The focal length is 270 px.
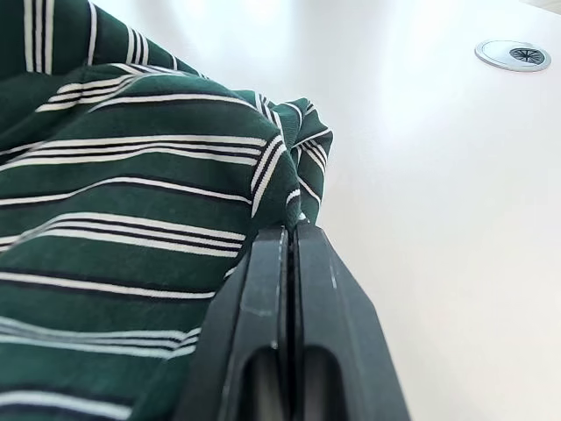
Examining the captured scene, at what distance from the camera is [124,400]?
0.096 meters

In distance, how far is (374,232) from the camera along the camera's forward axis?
13.8 centimetres

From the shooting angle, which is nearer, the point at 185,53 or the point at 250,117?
the point at 250,117

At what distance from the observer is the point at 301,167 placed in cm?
13.3

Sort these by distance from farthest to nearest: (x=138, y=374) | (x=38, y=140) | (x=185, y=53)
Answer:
1. (x=185, y=53)
2. (x=38, y=140)
3. (x=138, y=374)

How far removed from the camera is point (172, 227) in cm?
10.6

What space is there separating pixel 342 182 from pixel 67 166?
0.470ft

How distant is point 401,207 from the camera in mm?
148

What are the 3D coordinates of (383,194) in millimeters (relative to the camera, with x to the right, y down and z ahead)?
(57, -15, 154)

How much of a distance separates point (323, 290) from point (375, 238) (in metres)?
0.084

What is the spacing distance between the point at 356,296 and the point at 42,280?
0.119m

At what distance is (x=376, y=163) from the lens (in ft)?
0.555

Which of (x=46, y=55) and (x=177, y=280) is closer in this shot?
(x=177, y=280)

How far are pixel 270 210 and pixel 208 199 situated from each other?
0.095ft

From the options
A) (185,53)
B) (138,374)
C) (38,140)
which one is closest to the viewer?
(138,374)

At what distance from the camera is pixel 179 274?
0.103 m

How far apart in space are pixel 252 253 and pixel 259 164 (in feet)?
0.148

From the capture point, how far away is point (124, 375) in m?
0.099

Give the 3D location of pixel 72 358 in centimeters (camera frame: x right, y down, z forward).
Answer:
(-8.0, 5.2, 10.0)

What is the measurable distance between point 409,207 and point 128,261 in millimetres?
139

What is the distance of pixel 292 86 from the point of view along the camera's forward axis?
22.9 centimetres

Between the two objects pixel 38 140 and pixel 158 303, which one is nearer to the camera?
pixel 158 303

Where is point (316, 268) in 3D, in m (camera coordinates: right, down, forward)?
(0.008, 0.012, 0.066)
